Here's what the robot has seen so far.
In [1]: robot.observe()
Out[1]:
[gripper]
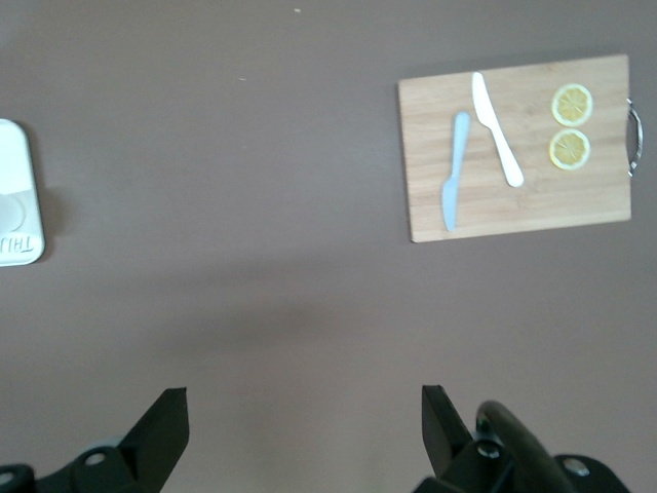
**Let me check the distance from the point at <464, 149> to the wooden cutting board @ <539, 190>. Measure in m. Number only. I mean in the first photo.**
0.130

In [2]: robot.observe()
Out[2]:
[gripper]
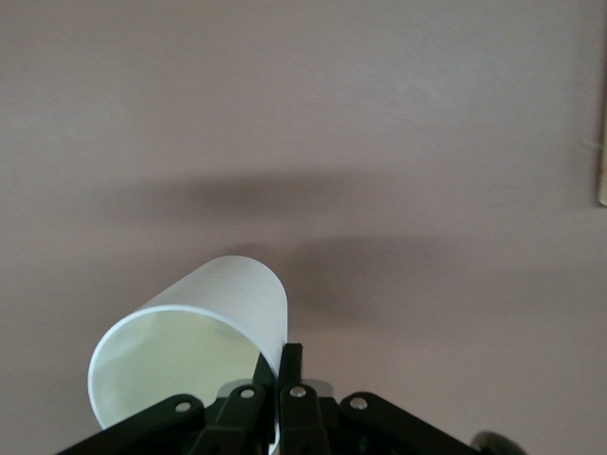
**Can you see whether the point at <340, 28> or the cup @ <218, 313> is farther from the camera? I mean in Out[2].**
point at <340, 28>

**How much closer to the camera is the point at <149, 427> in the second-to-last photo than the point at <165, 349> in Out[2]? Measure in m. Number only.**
0.054

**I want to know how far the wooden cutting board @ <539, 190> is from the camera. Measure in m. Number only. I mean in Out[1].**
0.592

